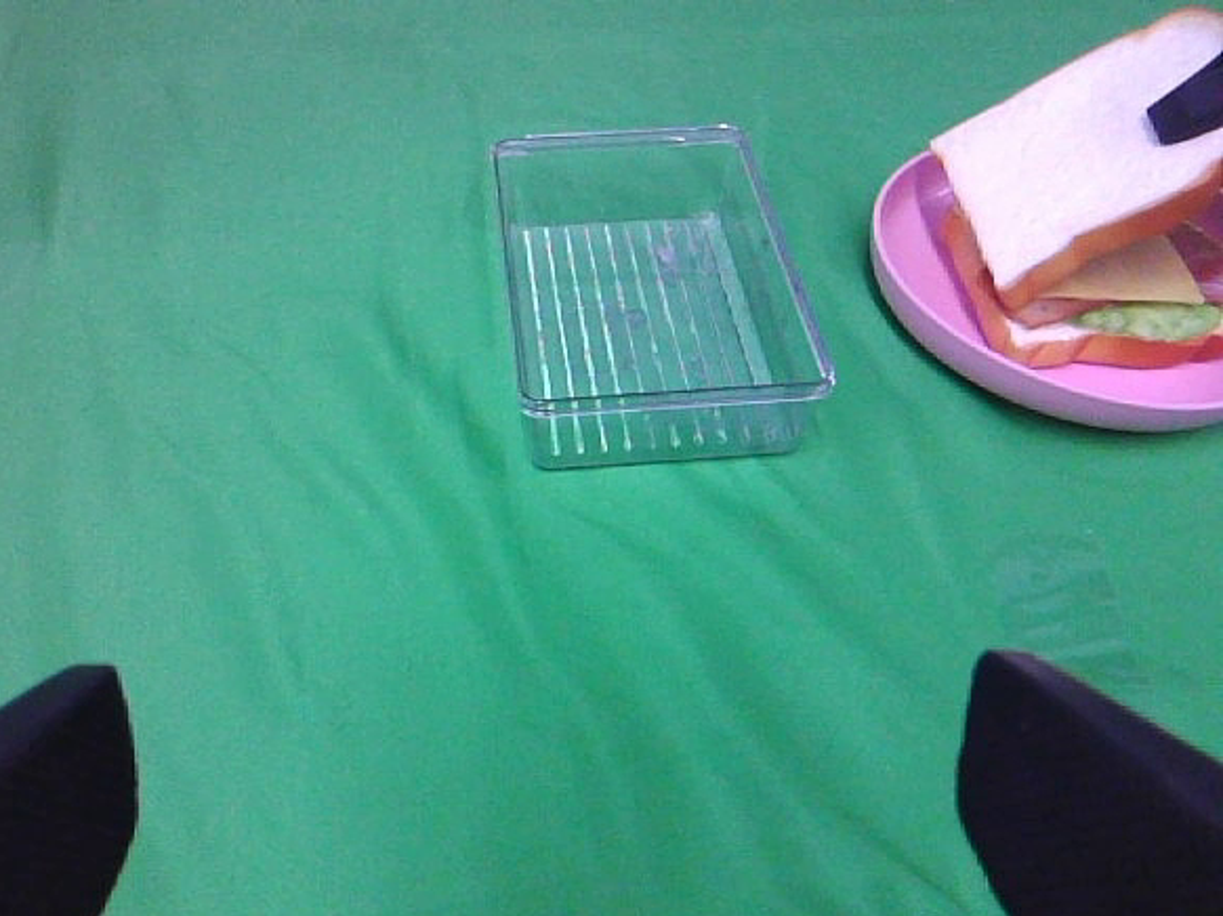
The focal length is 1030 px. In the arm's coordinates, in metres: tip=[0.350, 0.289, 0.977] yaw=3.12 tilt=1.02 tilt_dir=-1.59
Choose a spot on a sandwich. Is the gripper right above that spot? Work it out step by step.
Sandwich: at (1081, 232)
Going straight down, the gripper lands: below the image
Error right in the image ≈ 0.237 m
Error up in the image ≈ 0.308 m
Image right, in the arm's axes = (cos(yaw), sin(yaw)) = (cos(3.12), sin(3.12)) = (-1.000, 0.022)
Image up, in the arm's axes = (-sin(yaw), cos(yaw)) = (-0.022, -1.000)
Move = error right × image right + error up × image up = 0.237 × (-1.000, 0.022) + 0.308 × (-0.022, -1.000) = (-0.244, -0.303) m
Goal = tip + move = (0.350, 0.289) + (-0.244, -0.303) = (0.106, -0.014) m
Length of the move = √((-0.244)² + (-0.303)²) = 0.389 m
Lined up (within 0.02 m)? 0.389 ≥ 0.02, so no
